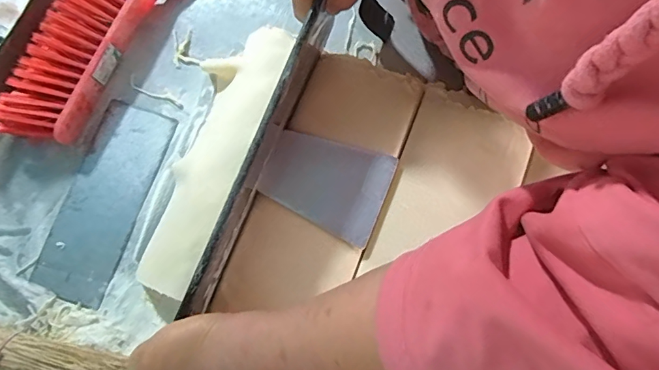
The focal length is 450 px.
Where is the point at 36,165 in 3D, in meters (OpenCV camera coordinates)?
(-0.290, -0.020, 0.447)

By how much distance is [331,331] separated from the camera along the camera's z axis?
0.233 meters

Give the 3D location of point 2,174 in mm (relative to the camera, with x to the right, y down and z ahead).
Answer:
(-320, -11, 443)

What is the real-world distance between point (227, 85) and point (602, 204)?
37.1 centimetres

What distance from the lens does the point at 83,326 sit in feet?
1.361

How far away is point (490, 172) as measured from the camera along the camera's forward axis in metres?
0.395

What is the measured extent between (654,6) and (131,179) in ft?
1.418

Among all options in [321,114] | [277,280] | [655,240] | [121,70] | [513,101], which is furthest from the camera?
[121,70]

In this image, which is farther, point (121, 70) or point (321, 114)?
point (121, 70)

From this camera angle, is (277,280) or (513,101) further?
(277,280)

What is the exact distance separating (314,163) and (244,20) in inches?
7.43

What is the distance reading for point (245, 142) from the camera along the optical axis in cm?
40.0

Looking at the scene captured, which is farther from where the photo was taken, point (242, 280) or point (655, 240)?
point (242, 280)

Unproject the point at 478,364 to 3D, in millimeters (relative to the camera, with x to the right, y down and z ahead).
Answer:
(60, 73, 182)

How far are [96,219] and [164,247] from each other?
0.093 metres

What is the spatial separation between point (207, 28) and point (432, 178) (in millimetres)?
281

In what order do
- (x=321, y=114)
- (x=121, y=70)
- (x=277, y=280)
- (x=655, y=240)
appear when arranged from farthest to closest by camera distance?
(x=121, y=70) → (x=321, y=114) → (x=277, y=280) → (x=655, y=240)

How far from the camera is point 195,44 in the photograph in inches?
18.57

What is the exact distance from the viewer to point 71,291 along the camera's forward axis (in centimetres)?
42.3

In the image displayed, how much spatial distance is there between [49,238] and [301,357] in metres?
0.320

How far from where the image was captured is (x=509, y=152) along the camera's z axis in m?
0.399

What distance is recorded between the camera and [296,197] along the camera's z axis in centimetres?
39.6

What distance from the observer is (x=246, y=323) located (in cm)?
28.0
